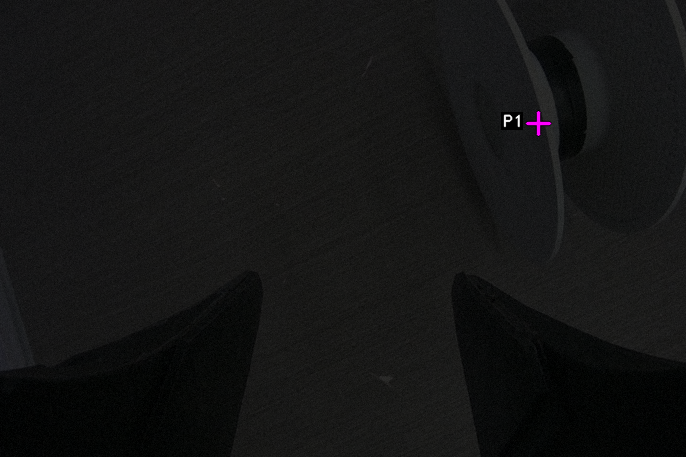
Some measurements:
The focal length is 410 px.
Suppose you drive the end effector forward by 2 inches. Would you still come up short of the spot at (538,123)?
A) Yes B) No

A

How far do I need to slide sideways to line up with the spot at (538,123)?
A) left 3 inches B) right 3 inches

B

